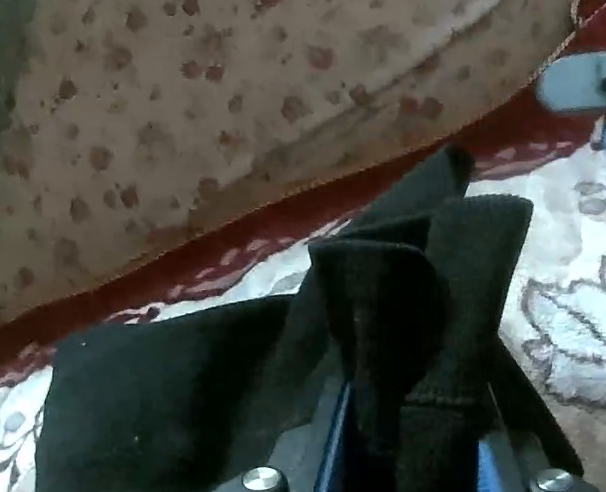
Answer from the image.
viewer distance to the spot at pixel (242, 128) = 465 mm
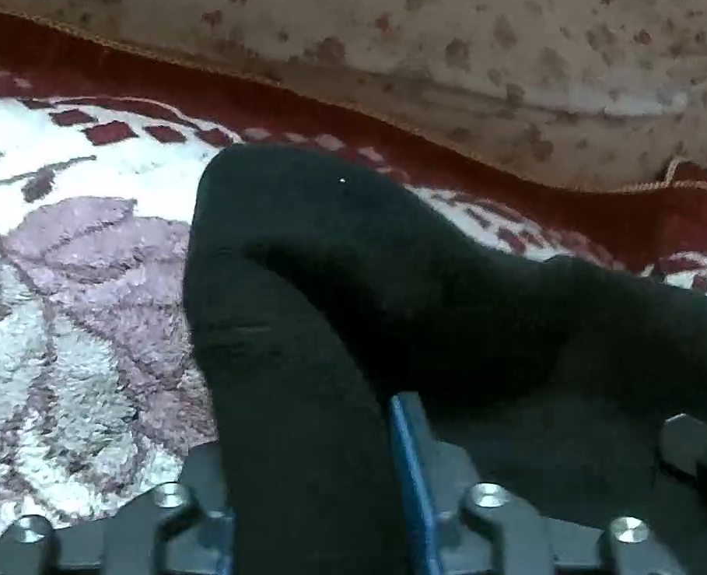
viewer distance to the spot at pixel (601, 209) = 486 mm
